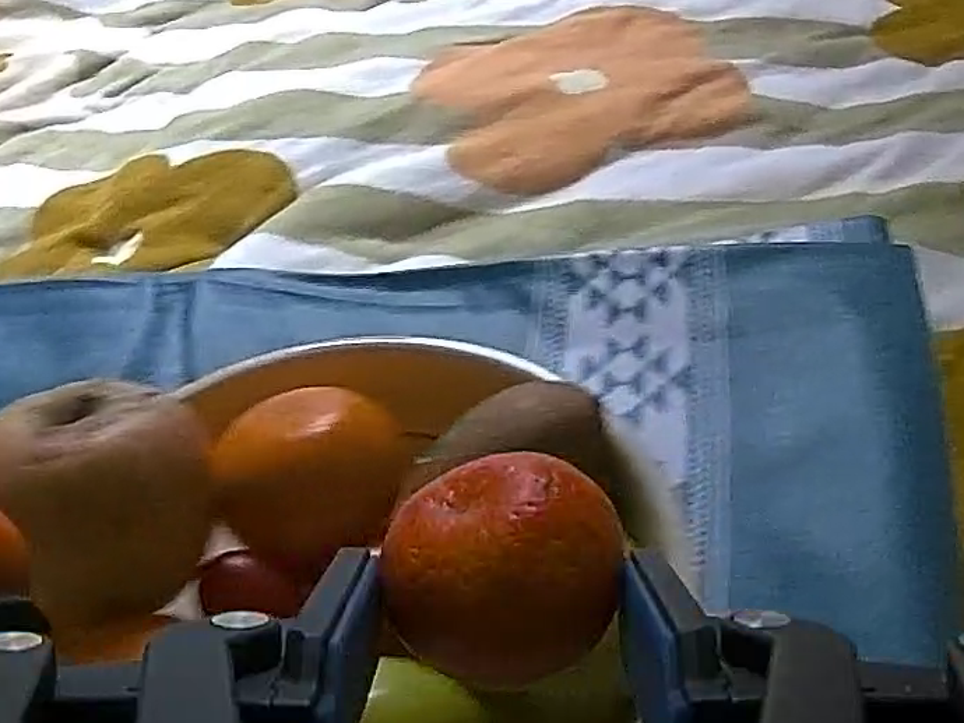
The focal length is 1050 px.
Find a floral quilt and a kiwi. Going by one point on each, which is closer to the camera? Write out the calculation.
Floral quilt: at (668, 59), depth: about 88.0 cm
Kiwi: at (528, 418), depth: about 28.0 cm
Compare the depths: 28.0 < 88.0
Closer to the camera: kiwi
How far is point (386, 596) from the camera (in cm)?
13.5
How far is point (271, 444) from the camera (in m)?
0.290
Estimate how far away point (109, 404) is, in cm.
26.8
